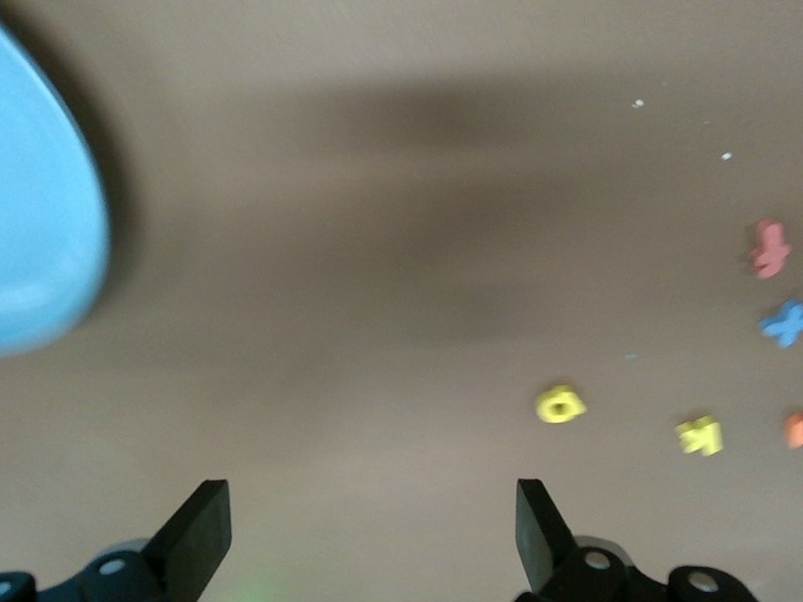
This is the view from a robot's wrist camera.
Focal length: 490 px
(1) Compared with the jaws, is the blue plate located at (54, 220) on the left or the right?
Solution: Left, no doubt.
(2) Seen from my wrist camera, is the blue plate above or below my line, and how far? A rough figure will do.
Solution: 10cm up in the wrist view.
(3) Tool tip moves 20cm along its heading. Still short of the blue plate afterwards? (Y/N)
Solution: N
